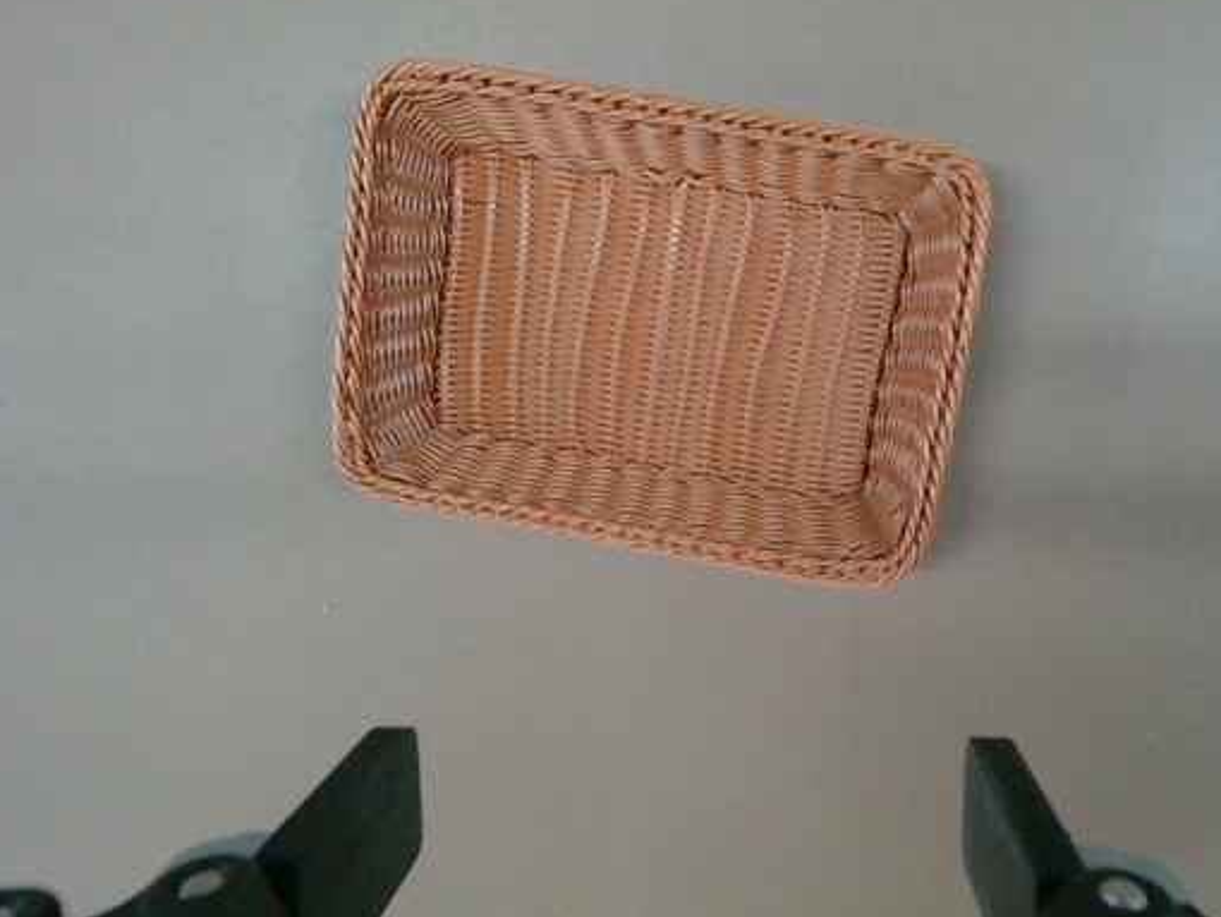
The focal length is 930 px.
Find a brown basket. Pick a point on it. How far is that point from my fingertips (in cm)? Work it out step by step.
Where the fingertips would meet: at (693, 787), depth ≈ 16.4 cm
Brown basket: at (666, 324), depth ≈ 56.4 cm
Forward = object depth - fingertip depth = 56.4 - 16.4 = 40.0 cm
Right of the fingertips ≈ -4.1 cm
Down from the fingertips ≈ -13.0 cm
Straight-line distance = sqrt(forward^2 + right^2 + down^2) = sqrt(40.0^2 + (-4.1)^2 + (-13.0)^2) = 42.3 cm
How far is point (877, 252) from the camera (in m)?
0.55
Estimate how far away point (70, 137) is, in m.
0.57
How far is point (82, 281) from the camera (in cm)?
58.4
